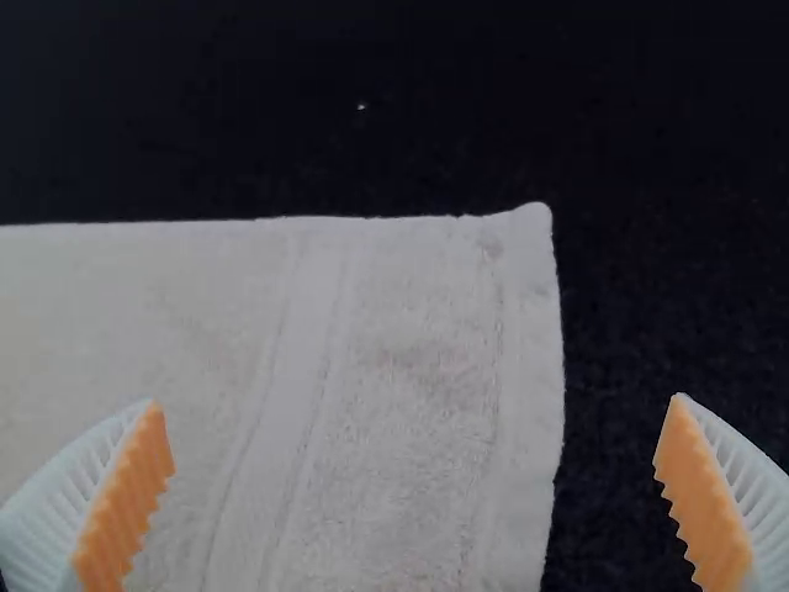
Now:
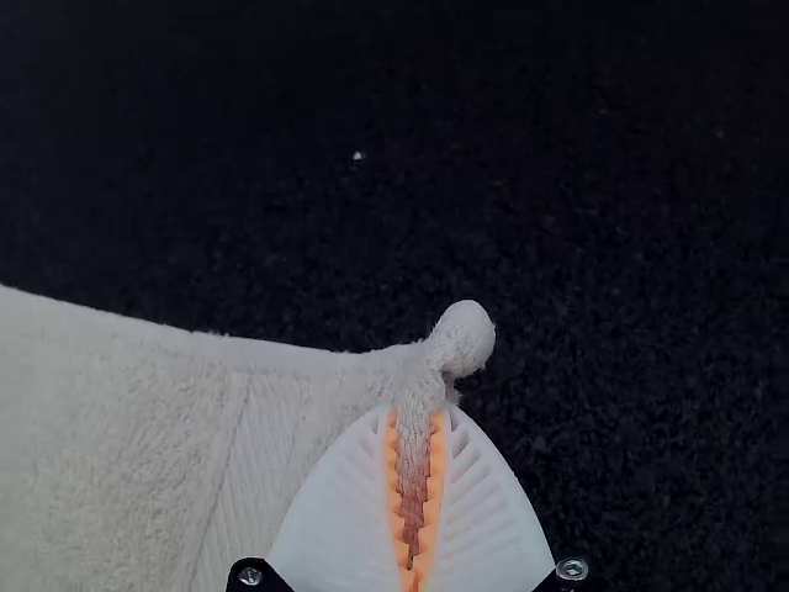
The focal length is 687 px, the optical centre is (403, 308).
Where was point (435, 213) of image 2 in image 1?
[420, 132]
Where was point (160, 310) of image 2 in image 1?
[223, 215]
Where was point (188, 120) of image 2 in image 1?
[220, 95]
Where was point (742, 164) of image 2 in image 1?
[637, 84]
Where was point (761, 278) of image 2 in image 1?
[656, 150]
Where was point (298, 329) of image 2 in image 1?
[333, 211]
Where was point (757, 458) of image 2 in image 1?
[670, 255]
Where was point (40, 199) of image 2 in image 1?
[97, 163]
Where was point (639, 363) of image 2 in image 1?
[574, 204]
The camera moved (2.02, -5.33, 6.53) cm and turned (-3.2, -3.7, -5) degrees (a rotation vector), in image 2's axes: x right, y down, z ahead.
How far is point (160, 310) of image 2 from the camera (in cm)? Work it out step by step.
Same point in image 1: (223, 215)
Lens distortion: too large to triangulate
Depth by eye ≈ 17.8 cm
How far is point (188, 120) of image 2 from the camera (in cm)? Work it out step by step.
Same point in image 1: (220, 95)
Lens distortion: too large to triangulate
Depth by eye ≈ 22.1 cm
